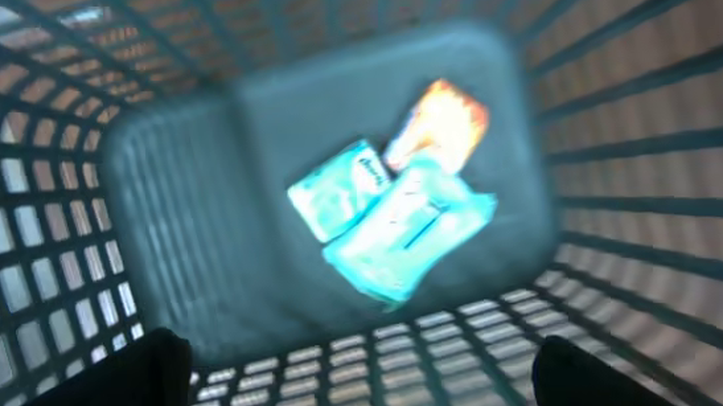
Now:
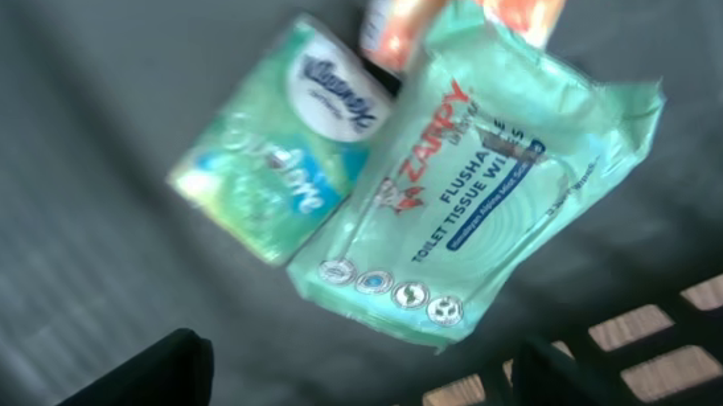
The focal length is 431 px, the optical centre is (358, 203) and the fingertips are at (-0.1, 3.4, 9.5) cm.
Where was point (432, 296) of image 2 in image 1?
[392, 274]
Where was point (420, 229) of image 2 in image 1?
[393, 237]
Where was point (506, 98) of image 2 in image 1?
[438, 188]
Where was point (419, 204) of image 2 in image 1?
[395, 225]
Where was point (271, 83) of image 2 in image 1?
[343, 162]
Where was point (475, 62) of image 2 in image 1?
[429, 173]
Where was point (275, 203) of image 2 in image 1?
[333, 213]
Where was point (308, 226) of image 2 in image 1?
[344, 227]
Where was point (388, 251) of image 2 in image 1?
[377, 246]
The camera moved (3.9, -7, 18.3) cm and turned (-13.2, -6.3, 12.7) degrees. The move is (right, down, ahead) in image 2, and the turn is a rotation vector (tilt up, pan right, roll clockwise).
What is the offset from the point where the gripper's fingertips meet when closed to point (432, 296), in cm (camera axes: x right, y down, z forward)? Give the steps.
Match in image 1: (392, 274)
Lens distortion: small
Without the rotation = (392, 274) rotated by (13.2, 6.3, -12.7) degrees = (444, 161)
Shift in y = 161 - 296 = -135 px
Pixels from centre = 161 - 203 = -42 px
Depth = (focal length * move down - pixels from centre * move ahead) / shift = (431 * (-7) - (-42) * 18.3) / (-135) = (-3017 - (-768.6)) / (-135) = -2248.4 / (-135) = 16.7 cm
Right of the camera = (x - centre x) * depth / focal length = (432 - 358) * 16.7 / 431 = 2.9 cm
Down from the camera = (y - centre y) * depth / focal length = (296 - 203) * 16.7 / 431 = 3.6 cm
Offset = (right, down, depth) - fingertips = (2.9, 3.6, 16.7) - (-0.1, 3.4, 9.5) = (3.0, 0.2, 7.2) cm
Between the fingers? no
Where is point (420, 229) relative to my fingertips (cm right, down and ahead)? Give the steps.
Match in image 1: (393, 237)
Lens distortion: small
Without the rotation = (393, 237) rotated by (13.2, 6.3, -12.7) degrees = (437, 123)
Shift in y = 123 - 229 = -106 px
Pixels from centre = 123 - 203 = -80 px
Depth = (focal length * move down - pixels from centre * move ahead) / shift = (431 * (-7) - (-80) * 18.3) / (-106) = (-3017 - (-1464)) / (-106) = -1553 / (-106) = 14.7 cm
Right of the camera = (x - centre x) * depth / focal length = (420 - 358) * 14.7 / 431 = 2.1 cm
Down from the camera = (y - centre y) * depth / focal length = (229 - 203) * 14.7 / 431 = 0.9 cm
Offset = (right, down, depth) - fingertips = (2.1, 0.9, 14.7) - (-0.1, 3.4, 9.5) = (2.2, -2.5, 5.2) cm
Between the fingers? no
